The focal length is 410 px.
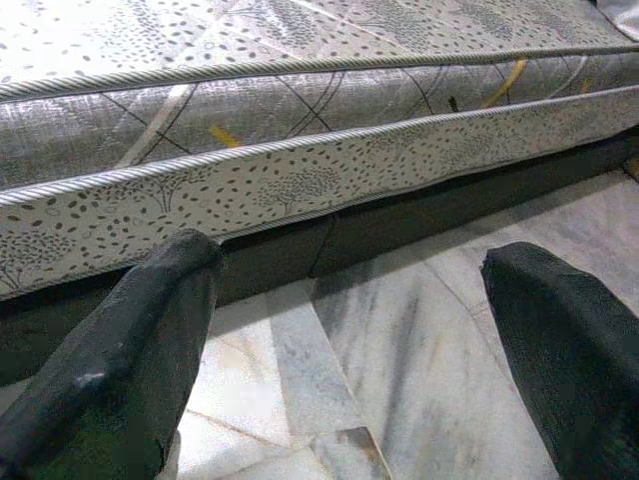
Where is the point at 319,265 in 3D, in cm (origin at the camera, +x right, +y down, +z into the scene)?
(-0.3, 5.3, 72.2)

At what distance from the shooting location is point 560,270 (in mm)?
78

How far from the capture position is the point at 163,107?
32.6 cm

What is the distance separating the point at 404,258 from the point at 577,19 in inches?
20.01

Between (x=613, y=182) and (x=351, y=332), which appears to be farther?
(x=613, y=182)

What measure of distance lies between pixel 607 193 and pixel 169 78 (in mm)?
1212

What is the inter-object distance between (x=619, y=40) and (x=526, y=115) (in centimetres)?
24.9

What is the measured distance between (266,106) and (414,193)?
0.368 meters

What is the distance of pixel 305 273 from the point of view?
28.56 inches

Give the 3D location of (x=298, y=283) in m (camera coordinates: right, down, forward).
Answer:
(-0.043, 0.088, 0.747)

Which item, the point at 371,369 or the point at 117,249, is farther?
the point at 371,369

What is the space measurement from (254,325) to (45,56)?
1.565ft

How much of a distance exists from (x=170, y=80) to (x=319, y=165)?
18.8 centimetres

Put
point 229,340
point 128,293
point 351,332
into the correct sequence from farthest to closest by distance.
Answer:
point 351,332 > point 229,340 > point 128,293

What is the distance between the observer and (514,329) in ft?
0.286

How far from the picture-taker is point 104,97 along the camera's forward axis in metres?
0.305

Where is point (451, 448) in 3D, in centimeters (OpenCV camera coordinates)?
(21.5, 35.1, 66.5)

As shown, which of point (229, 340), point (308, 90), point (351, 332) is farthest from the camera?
point (351, 332)

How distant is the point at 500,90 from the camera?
53.3 centimetres

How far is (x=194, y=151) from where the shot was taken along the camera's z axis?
0.360 metres

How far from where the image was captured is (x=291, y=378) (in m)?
0.649

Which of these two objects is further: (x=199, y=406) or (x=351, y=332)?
(x=351, y=332)

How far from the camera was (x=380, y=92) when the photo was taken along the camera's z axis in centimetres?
43.1
